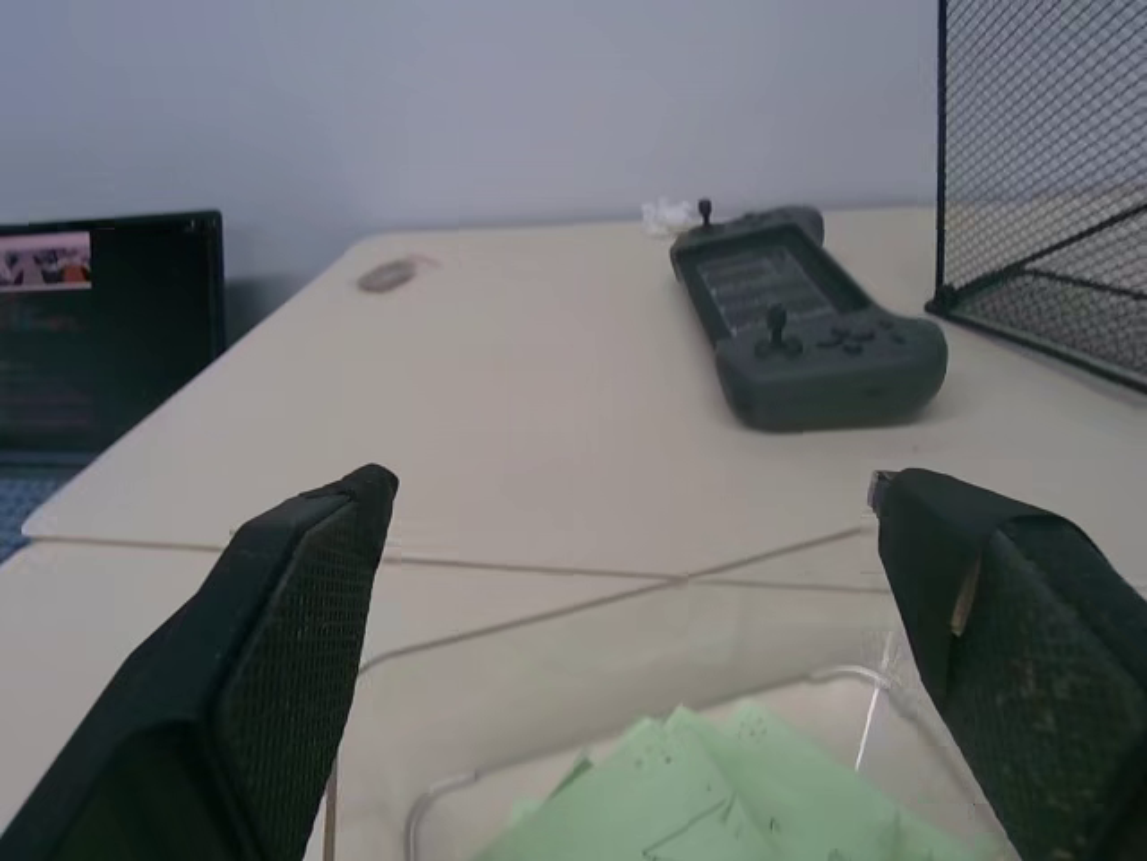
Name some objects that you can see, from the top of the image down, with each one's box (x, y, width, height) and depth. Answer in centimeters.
1. crumpled white tissue: [642, 197, 57, 40]; 54.3 cm
2. gray handheld game controller: [670, 201, 278, 229]; 30.0 cm
3. green paper: [477, 703, 500, 158]; 17.5 cm

